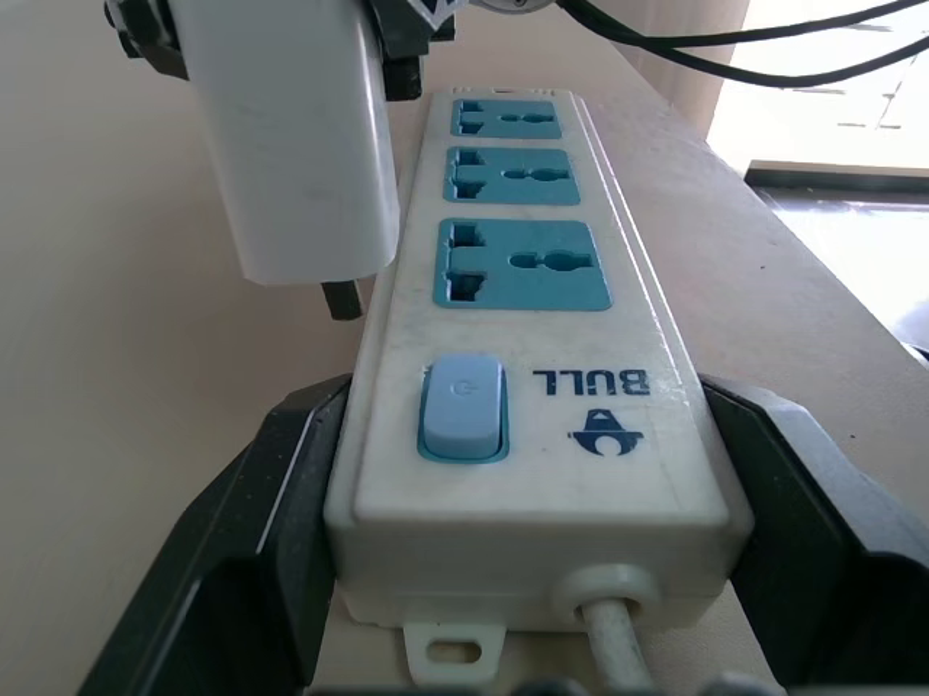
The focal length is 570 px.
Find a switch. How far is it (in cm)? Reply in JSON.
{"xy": [465, 409], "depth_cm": 8.1}
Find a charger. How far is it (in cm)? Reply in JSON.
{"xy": [307, 137], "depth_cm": 7.5}
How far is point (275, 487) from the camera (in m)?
0.066
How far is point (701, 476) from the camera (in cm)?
7.7
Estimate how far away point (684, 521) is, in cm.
7.2
